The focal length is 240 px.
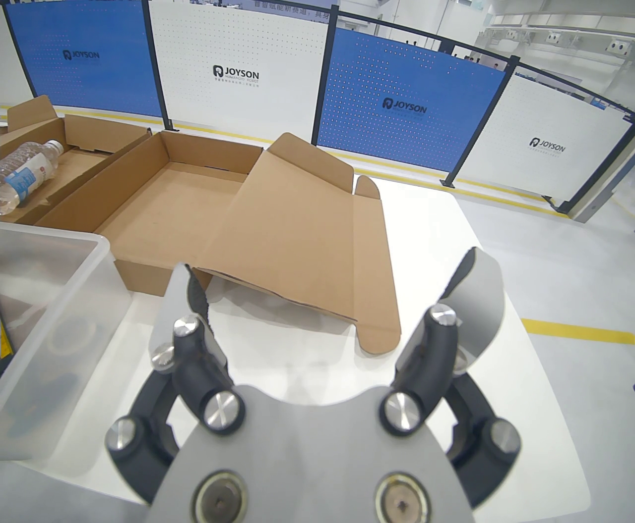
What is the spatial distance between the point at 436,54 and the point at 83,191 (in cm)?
240.1

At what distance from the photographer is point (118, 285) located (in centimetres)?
25.7

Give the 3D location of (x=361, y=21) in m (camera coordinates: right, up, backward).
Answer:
(0.353, 1.811, -1.760)

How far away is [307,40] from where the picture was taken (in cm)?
180.3

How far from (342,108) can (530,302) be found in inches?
82.18

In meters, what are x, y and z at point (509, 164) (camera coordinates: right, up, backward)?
(1.906, 0.862, -2.263)

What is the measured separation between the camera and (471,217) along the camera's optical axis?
2.003 metres

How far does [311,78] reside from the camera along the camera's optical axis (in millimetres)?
1984

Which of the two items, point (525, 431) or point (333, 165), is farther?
point (333, 165)

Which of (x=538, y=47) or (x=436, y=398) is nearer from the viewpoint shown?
(x=436, y=398)

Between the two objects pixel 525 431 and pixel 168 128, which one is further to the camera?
pixel 168 128

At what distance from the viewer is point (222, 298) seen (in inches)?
12.16

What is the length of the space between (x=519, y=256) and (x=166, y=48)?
10.962 ft

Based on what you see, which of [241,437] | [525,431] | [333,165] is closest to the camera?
[241,437]

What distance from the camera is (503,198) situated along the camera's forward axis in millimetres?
2363

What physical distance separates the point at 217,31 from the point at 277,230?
2385mm

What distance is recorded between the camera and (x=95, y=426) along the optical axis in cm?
19.9

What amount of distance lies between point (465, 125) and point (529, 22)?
1.500 m

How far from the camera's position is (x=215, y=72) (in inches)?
78.88

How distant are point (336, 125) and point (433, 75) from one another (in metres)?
0.883

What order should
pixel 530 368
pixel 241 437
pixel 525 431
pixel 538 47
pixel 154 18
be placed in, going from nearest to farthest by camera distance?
1. pixel 241 437
2. pixel 525 431
3. pixel 530 368
4. pixel 154 18
5. pixel 538 47

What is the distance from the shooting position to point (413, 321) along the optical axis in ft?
1.089

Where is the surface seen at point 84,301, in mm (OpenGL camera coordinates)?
(-213, -46, -204)
